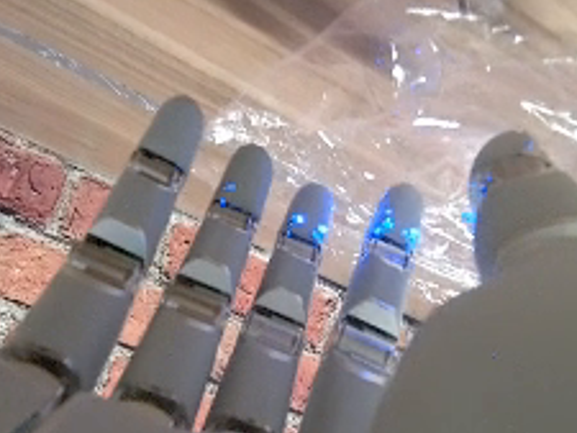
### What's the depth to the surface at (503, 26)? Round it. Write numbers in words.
Fifteen centimetres.

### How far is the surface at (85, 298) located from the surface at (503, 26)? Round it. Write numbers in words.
Twelve centimetres.

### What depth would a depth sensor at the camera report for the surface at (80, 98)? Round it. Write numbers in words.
Thirty-five centimetres.

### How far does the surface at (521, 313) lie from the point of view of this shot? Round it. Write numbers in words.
Six centimetres.

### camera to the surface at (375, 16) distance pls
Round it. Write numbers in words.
Sixteen centimetres.

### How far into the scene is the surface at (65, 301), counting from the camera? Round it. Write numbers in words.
Ten centimetres.

